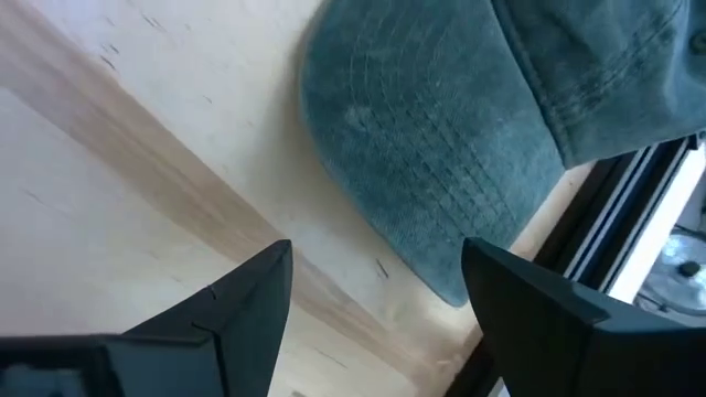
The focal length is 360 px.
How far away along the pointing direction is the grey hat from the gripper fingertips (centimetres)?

2.9

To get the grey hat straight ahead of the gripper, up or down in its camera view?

up

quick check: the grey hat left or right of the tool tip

right

